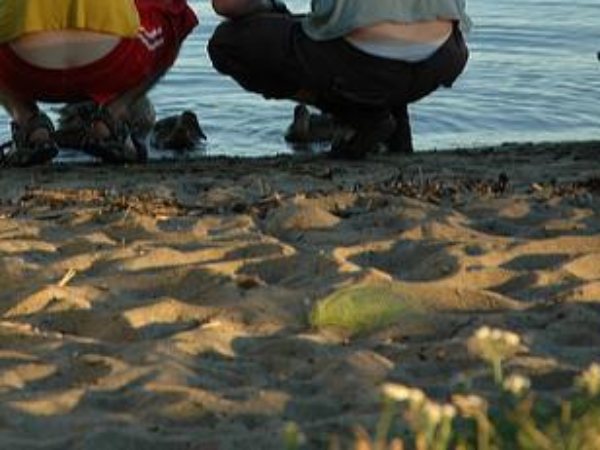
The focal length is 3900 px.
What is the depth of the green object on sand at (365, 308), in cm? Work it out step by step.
Opposite edges: (309, 324), (419, 300)
Real size: about 28.7 cm
Apparent size = sqrt((419 - 309)^2 + (324 - 300)^2) = 113 px
Distance from the camera = focal length * real size / apparent size = 3900 * 28.7 / 113 = 990.5 cm
